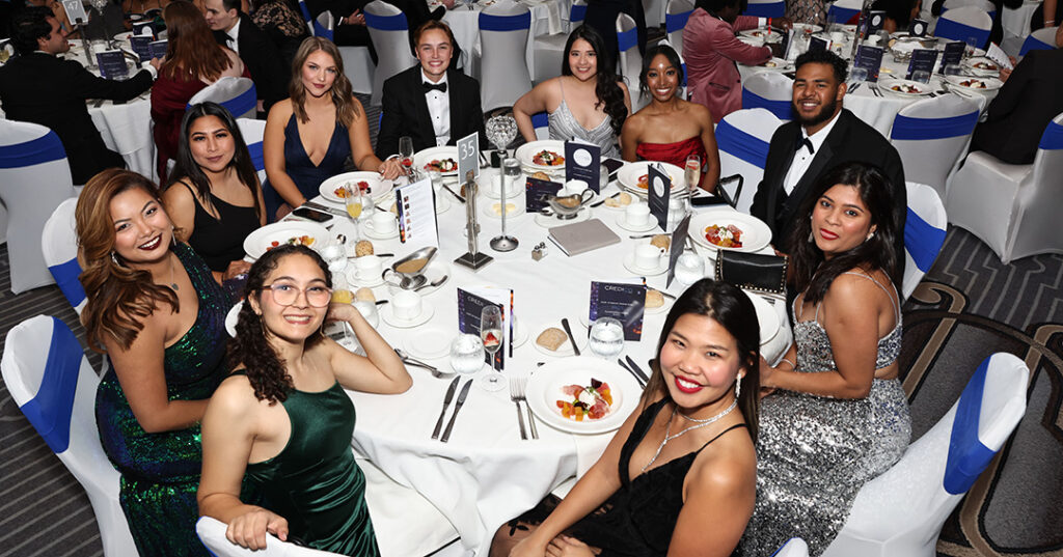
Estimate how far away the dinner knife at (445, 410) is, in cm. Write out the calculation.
Edges: (456, 376), (433, 439)
Actual span parallel to the image plane ~ 18.9 cm
Span in pixels = sqrt((456 - 433)**2 + (439 - 376)**2) = 67 px
Focal length ~ 730 px
Distance = focal length * actual span / span in pixels = 730 * 18.9 / 67 = 205.9 cm
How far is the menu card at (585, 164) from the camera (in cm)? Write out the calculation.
Edges: (595, 145), (595, 193)
Actual span parallel to the image plane ~ 21.3 cm
Span in pixels = 193 - 145 = 48 px
Distance = focal length * actual span / span in pixels = 730 * 21.3 / 48 = 323.9 cm
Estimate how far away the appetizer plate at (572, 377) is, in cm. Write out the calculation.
Edges: (526, 392), (642, 392)
Actual span parallel to the image plane ~ 32.9 cm
Span in pixels = 642 - 526 = 116 px
Distance = focal length * actual span / span in pixels = 730 * 32.9 / 116 = 207.0 cm
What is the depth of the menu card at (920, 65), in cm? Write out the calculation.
Edges: (926, 48), (918, 82)
Actual span parallel to the image plane ~ 22.1 cm
Span in pixels = sqrt((926 - 918)**2 + (82 - 48)**2) = 35 px
Distance = focal length * actual span / span in pixels = 730 * 22.1 / 35 = 460.9 cm
